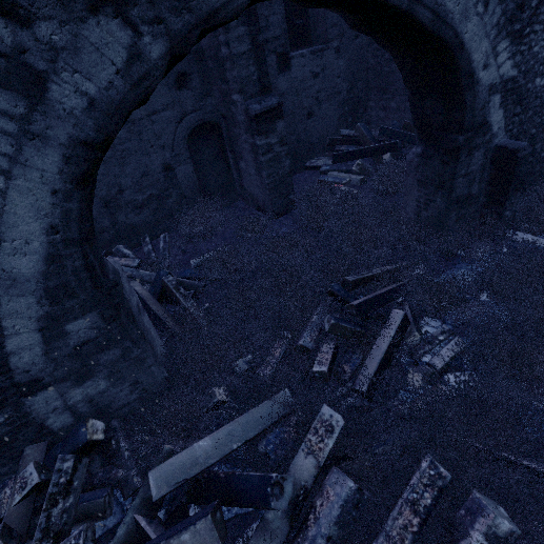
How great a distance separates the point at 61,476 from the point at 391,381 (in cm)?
324

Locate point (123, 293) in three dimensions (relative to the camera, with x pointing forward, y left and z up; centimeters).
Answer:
(333, 148, -20)

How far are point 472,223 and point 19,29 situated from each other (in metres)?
5.71

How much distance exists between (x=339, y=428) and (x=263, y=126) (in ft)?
16.0

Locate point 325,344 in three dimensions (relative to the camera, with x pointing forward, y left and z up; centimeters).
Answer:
(389, -60, -81)

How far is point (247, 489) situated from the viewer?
2.66 m

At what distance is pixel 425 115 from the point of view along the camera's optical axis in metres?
4.41

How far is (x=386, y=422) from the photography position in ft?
10.9

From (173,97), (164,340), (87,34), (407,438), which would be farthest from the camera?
(173,97)

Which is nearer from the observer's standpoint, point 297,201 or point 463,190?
point 463,190

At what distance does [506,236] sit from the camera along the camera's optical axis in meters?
5.07

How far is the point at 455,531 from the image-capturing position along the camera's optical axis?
8.31ft

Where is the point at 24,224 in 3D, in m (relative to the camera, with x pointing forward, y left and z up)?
(2.33, 1.77, 0.34)

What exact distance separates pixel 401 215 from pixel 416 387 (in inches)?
123

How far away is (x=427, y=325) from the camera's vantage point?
4204 mm

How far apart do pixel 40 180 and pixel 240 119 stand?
14.8 feet

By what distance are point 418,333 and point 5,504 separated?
428cm

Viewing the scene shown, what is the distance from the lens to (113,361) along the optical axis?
10.8 feet

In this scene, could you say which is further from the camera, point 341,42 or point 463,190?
point 341,42

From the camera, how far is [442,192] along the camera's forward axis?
4.73 metres

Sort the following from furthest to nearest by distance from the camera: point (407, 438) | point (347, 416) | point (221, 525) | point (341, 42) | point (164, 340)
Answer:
point (341, 42) > point (164, 340) > point (347, 416) > point (407, 438) > point (221, 525)

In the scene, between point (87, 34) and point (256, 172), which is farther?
point (256, 172)

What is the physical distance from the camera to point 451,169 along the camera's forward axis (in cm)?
445
